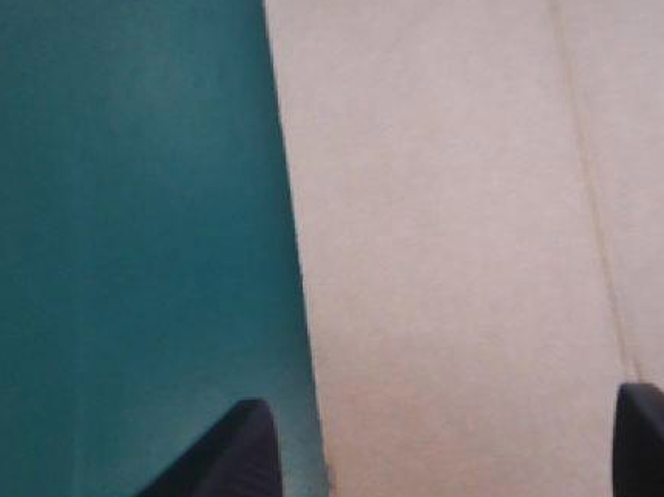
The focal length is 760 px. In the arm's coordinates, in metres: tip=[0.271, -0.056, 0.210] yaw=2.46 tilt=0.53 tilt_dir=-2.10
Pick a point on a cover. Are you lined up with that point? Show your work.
Cover: at (101, 193)
Going straight down, the gripper lands at: (478, 406)
Error right in the picture ~ -0.141 m
Error up in the picture ~ 0.083 m
Picture right, in the arm's axes = (cos(yaw), sin(yaw)) = (cos(2.46), sin(2.46)) = (-0.777, 0.630)
Picture up, in the arm's axes = (-sin(yaw), cos(yaw)) = (-0.630, -0.777)
Move = error right * picture right + error up * picture up = -0.141 * (-0.777, 0.630) + 0.083 * (-0.630, -0.777) = (0.057, -0.153) m
Target = tip + move = (0.271, -0.056) + (0.057, -0.153) = (0.328, -0.209) m
Length of the move = sqrt(0.057**2 + (-0.153)**2) = 0.163 m
Lined up (within 0.02 m)? 0.163 >= 0.02, so no
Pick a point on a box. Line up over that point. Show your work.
Box: at (457, 301)
Going straight down, the gripper lands at: (478, 406)
Error right in the picture ~ -0.006 m
Error up in the picture ~ 0.035 m
Picture right, in the arm's axes = (cos(yaw), sin(yaw)) = (cos(2.46), sin(2.46)) = (-0.777, 0.630)
Picture up, in the arm's axes = (-sin(yaw), cos(yaw)) = (-0.630, -0.777)
Move = error right * picture right + error up * picture up = -0.006 * (-0.777, 0.630) + 0.035 * (-0.630, -0.777) = (-0.017, -0.031) m
Target = tip + move = (0.271, -0.056) + (-0.017, -0.031) = (0.254, -0.087) m
Length of the move = sqrt((-0.017)**2 + (-0.031)**2) = 0.035 m
Lined up before the move (within 0.02 m)? 0.035 >= 0.02, so no
